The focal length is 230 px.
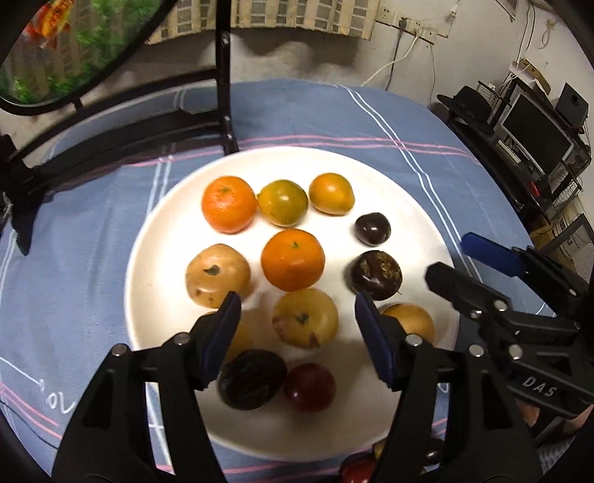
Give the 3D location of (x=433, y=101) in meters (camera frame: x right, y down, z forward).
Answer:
(0.725, -0.712, 0.892)

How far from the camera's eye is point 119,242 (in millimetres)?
170

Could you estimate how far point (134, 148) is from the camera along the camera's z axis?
203mm

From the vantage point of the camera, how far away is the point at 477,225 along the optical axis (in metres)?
0.22

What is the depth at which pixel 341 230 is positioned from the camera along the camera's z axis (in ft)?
0.66

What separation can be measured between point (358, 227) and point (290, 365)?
0.399 feet

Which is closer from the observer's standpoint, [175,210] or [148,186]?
[175,210]

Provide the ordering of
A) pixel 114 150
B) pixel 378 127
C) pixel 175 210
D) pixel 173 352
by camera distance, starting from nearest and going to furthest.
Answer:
pixel 173 352 → pixel 175 210 → pixel 114 150 → pixel 378 127

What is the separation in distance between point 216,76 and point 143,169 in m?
0.14

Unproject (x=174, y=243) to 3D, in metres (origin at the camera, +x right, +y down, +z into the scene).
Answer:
(-0.098, 0.006, 0.165)

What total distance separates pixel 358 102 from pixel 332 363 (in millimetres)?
379

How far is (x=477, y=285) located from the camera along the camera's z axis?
0.280 feet

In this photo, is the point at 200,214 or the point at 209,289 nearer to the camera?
the point at 209,289

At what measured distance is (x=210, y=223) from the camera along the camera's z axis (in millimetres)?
171

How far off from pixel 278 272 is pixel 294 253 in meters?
0.02

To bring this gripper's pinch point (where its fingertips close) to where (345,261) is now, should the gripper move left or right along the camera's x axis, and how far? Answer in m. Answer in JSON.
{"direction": "right", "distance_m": 0.041}

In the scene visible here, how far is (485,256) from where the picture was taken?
5.06 inches

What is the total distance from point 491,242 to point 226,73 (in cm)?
27.3

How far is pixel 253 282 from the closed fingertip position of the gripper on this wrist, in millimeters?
49

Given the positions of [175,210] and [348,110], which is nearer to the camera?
[175,210]

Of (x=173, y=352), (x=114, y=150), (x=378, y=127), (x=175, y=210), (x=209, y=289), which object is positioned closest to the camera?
(x=173, y=352)

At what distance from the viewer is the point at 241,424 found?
0.10 meters

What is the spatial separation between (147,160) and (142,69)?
699 mm

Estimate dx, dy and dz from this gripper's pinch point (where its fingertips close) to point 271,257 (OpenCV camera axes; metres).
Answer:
(-0.016, -0.021, 0.019)

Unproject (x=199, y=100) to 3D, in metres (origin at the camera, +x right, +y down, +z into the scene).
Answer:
(-0.162, -0.227, 0.309)

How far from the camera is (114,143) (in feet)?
0.61

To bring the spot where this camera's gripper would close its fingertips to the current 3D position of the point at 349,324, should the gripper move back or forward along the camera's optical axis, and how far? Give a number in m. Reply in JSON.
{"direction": "forward", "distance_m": 0.027}
